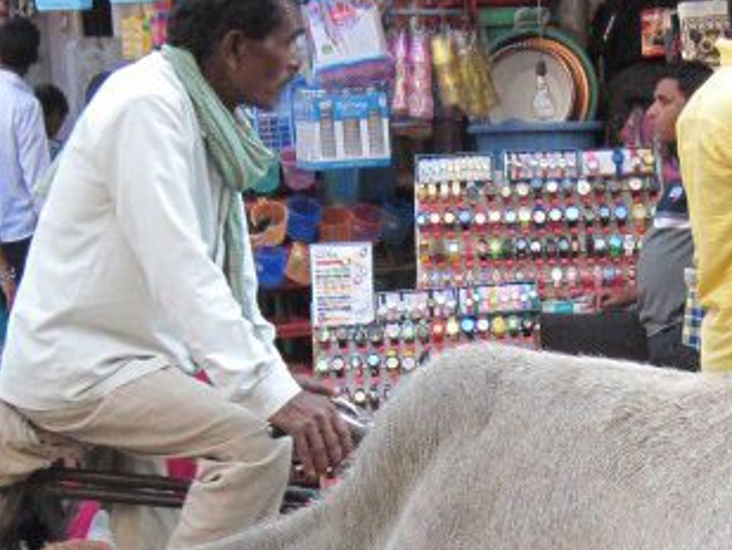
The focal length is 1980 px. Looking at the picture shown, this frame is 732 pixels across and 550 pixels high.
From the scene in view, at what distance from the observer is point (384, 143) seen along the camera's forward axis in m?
9.22

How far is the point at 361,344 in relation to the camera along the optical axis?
917 centimetres

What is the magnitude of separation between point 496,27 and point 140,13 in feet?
5.50

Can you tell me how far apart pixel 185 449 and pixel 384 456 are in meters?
1.25

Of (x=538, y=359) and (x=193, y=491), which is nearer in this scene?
(x=538, y=359)

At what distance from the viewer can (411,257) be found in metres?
9.85

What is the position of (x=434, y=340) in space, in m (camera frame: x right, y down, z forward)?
(0.32, 0.30, 9.17)

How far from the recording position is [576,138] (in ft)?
30.6

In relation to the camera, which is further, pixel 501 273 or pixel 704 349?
pixel 501 273

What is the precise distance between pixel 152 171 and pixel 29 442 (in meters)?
0.76

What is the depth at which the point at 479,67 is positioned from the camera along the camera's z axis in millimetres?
9205

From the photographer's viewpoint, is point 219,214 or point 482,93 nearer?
point 219,214

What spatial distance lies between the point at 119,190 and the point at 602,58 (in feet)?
16.8

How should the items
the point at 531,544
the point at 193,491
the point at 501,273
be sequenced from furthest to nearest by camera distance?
1. the point at 501,273
2. the point at 193,491
3. the point at 531,544

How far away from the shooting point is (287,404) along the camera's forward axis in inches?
179

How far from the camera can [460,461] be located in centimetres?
343

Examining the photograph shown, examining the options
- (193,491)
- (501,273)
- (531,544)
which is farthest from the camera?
(501,273)

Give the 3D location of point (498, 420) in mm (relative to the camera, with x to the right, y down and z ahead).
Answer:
(230, 253, 3426)

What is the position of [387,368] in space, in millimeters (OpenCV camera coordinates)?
(101, 433, 9177)

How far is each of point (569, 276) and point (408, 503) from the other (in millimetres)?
5708

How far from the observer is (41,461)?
4.88 meters

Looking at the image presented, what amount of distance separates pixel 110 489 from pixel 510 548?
6.11 feet

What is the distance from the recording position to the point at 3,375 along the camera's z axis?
16.1 feet
